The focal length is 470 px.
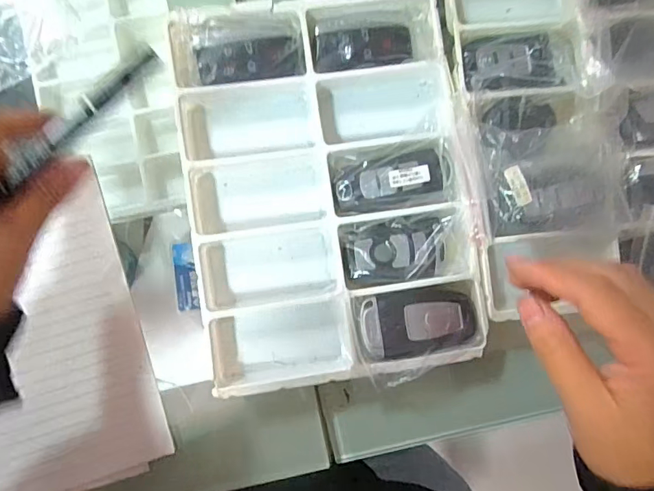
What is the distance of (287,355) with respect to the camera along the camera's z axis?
11.94 inches

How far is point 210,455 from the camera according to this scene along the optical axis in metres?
0.304

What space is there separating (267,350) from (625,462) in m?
0.196

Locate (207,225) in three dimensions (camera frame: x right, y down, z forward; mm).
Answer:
(-79, -13, 307)

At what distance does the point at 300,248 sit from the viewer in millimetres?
310

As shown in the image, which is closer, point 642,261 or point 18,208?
point 18,208

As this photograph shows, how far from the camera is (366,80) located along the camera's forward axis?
0.313 m

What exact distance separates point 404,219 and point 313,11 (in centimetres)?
14.6

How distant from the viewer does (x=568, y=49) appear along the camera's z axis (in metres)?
0.302

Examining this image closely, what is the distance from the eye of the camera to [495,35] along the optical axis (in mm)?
307

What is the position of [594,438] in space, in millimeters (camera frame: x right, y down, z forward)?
(116, 83, 202)

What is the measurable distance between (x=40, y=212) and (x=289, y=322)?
15.5cm

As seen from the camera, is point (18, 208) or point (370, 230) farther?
point (370, 230)

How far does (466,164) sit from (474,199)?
22 millimetres

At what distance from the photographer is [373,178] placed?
296 mm

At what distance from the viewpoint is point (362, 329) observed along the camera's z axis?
0.940 feet

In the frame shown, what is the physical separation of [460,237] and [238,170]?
151 mm

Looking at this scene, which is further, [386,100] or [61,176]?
[386,100]

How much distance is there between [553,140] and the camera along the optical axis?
296mm

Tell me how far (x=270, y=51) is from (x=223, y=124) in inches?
2.21

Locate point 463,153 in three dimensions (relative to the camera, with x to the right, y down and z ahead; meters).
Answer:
(0.085, -0.057, 0.291)
